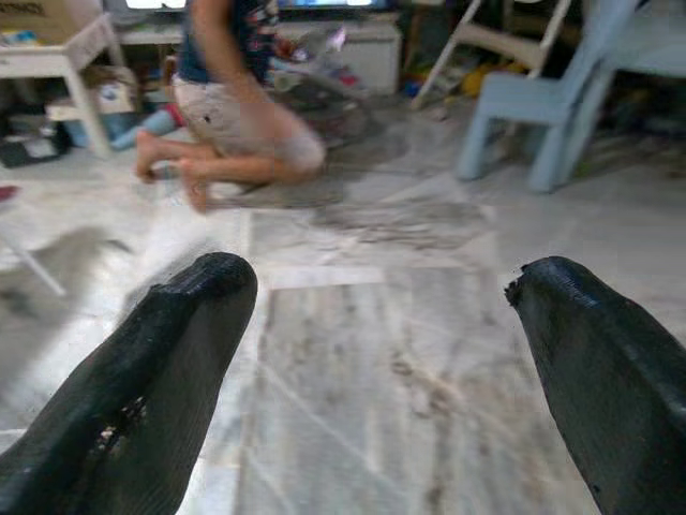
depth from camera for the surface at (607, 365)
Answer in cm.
Close to 7 cm.
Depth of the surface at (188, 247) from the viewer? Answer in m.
Depth: 1.28 m.
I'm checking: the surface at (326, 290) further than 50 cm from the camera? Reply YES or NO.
YES
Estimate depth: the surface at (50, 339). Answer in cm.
103 cm from the camera.
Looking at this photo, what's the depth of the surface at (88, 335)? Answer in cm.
Looks like 104 cm.
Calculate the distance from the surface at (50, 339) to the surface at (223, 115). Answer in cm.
I get 69 cm.
